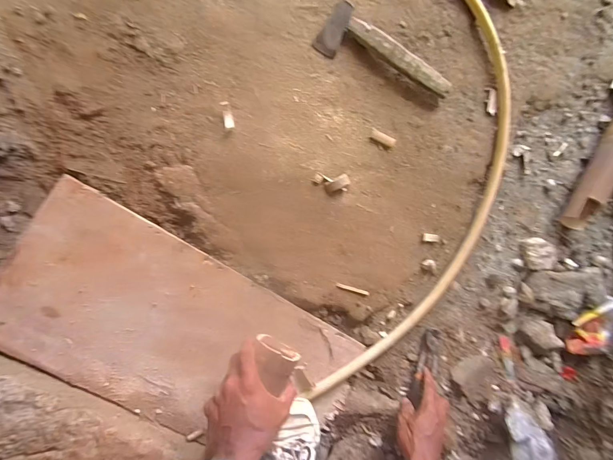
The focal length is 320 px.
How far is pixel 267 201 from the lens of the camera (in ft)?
1.89

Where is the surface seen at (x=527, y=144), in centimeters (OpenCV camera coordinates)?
(48.8, -18.9, 70.0)

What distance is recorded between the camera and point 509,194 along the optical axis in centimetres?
69.3

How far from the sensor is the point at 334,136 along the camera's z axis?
1.973 feet

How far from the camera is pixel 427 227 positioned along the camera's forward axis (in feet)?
2.14

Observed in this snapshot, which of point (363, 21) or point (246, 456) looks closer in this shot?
point (246, 456)

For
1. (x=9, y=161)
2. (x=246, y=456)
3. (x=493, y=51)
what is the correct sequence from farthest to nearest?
(x=493, y=51)
(x=9, y=161)
(x=246, y=456)

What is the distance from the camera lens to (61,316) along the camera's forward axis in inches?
20.89

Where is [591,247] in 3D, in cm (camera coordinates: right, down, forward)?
(67.7, 4.0, 75.1)

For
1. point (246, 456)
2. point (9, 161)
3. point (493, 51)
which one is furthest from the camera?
point (493, 51)

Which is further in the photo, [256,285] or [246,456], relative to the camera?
[256,285]

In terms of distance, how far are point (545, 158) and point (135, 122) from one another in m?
0.85

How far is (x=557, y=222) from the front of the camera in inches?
27.96

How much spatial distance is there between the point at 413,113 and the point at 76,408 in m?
0.78

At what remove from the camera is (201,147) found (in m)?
0.56

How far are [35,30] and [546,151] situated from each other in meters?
1.01

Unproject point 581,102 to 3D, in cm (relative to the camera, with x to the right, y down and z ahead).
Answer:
(62.8, -29.0, 72.2)

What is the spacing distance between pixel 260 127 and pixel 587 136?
738 mm

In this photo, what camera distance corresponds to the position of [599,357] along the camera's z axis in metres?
0.70

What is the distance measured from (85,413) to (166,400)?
4.76 inches

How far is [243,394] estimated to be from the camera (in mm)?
423

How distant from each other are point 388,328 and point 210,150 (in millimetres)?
483

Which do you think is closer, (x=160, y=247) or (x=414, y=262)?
(x=160, y=247)
